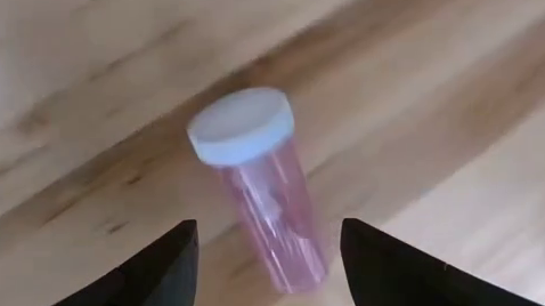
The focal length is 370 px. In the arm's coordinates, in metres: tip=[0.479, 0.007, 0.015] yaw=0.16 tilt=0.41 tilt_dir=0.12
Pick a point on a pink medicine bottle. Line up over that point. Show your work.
Pink medicine bottle: pixel (261, 198)
Going straight down, the gripper lands at: (261, 217)
Offset right in the picture ≈ 0.000 m
Offset up in the picture ≈ 0.007 m
Picture right, in the arm's axes = (cos(yaw), sin(yaw)) = (cos(0.16), sin(0.16)) = (0.987, 0.159)
Picture up, in the arm's axes = (-sin(yaw), cos(yaw)) = (-0.159, 0.987)
Move = offset right × picture right + offset up × picture up = 0.000 × (0.987, 0.159) + 0.007 × (-0.159, 0.987) = (-0.001, 0.007) m
New position = tip + move = (0.479, 0.007) + (-0.001, 0.007) = (0.478, 0.014) m
Length of the move = √((-0.001)² + 0.007²) = 0.007 m
Lined up already (within 0.02 m)? 0.007 < 0.02, so yes
